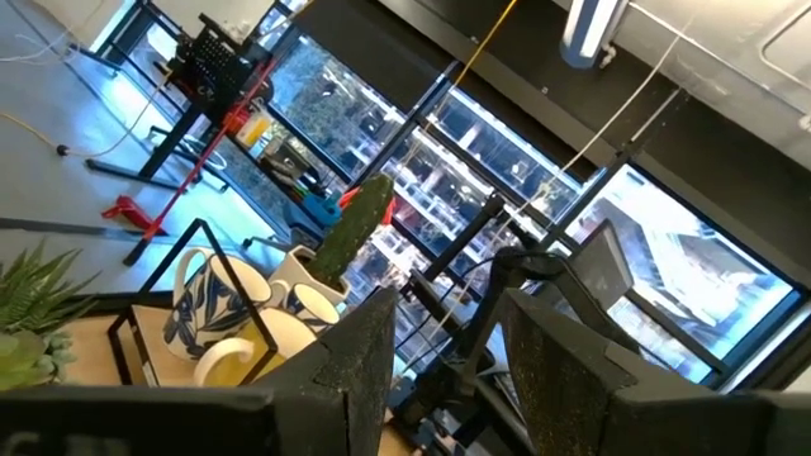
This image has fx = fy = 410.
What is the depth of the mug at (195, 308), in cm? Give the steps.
Actual size ~ 11.7 cm
Opposite edges: (165, 341), (241, 261)
Size in the image = sqrt((241 - 165)**2 + (341 - 261)**2) = 110 px
Depth = focal length * actual size / size in the image = 410 * 11.7 / 110 = 43.6 cm
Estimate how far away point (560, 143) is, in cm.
314.2
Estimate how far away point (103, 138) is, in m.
2.47
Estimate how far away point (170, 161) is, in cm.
293.1
